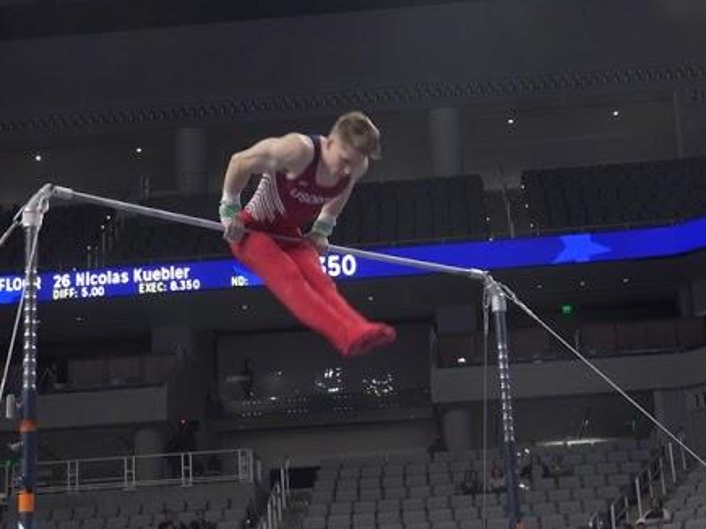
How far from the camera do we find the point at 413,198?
76.1ft

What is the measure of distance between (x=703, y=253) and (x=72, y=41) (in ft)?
41.4

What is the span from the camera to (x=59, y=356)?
26.3 metres

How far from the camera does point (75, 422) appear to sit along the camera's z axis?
894 inches

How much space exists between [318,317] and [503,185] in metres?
16.4

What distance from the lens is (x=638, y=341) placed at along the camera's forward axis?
75.1ft

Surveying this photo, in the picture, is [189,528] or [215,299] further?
[215,299]

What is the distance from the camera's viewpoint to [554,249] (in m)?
21.7

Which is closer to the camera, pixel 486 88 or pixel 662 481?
pixel 662 481

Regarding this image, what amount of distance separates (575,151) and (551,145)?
528mm

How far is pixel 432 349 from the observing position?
75.9 feet

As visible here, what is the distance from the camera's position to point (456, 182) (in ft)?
76.8

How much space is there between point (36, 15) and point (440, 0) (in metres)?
7.81

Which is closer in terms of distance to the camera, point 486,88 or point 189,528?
point 189,528

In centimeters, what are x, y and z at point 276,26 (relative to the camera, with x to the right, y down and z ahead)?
(-148, -461, 2473)

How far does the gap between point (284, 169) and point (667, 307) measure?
19.5m

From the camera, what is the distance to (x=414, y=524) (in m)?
17.4

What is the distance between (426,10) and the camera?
2424 centimetres

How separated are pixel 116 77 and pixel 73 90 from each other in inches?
33.9

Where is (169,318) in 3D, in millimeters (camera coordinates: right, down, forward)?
(-3499, 1037, 24396)

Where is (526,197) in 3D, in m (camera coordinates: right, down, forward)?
(3.19, -1.24, 23.42)
